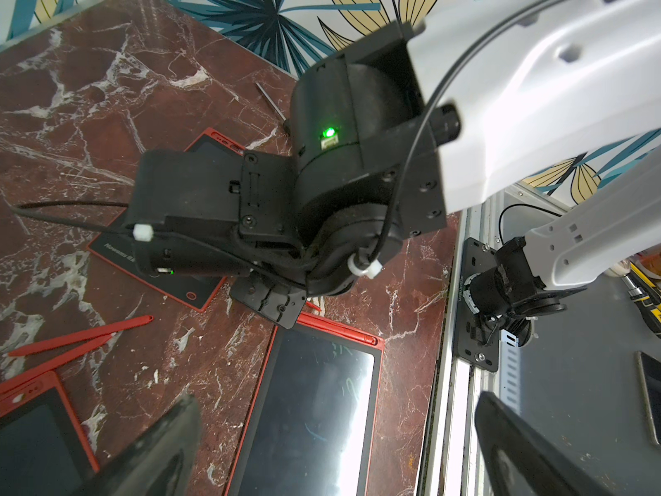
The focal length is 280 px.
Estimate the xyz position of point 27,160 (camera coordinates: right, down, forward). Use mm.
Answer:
(-358, -97, 336)

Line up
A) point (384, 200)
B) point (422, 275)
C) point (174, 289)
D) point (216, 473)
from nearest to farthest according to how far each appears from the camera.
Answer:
1. point (384, 200)
2. point (216, 473)
3. point (174, 289)
4. point (422, 275)

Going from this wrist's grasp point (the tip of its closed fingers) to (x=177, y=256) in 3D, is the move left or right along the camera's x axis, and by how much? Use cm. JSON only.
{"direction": "left", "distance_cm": 8.5}

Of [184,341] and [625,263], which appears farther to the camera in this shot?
[625,263]

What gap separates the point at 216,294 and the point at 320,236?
0.253 metres

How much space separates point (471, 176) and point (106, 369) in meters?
0.355

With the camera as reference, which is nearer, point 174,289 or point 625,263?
point 174,289

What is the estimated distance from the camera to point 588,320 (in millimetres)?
496

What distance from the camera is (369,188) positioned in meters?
0.107

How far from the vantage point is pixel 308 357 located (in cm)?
33.7

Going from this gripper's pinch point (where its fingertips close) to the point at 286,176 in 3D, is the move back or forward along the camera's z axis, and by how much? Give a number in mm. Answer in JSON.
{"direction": "forward", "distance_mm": 64}

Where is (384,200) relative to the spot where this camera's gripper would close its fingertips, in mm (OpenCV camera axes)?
(20, -68, 17)

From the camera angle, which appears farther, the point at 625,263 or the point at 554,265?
the point at 625,263

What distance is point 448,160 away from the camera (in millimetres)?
97

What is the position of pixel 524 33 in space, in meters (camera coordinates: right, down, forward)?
(0.066, -0.068, 0.092)

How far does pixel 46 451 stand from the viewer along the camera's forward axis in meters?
0.246

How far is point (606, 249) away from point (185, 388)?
42.9cm

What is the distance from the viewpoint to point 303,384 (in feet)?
1.061

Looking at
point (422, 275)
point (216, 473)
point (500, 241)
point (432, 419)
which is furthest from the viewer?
point (500, 241)

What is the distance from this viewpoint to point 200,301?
32.7 cm

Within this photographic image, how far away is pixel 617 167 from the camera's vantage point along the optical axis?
0.524 m

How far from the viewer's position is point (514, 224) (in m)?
0.547

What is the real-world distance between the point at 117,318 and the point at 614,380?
2.419ft

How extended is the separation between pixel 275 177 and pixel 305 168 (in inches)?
1.48

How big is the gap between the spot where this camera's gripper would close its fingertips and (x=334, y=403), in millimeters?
259

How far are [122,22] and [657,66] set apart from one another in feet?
2.131

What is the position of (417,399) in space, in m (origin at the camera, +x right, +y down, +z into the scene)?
(0.112, 0.184, 0.357)
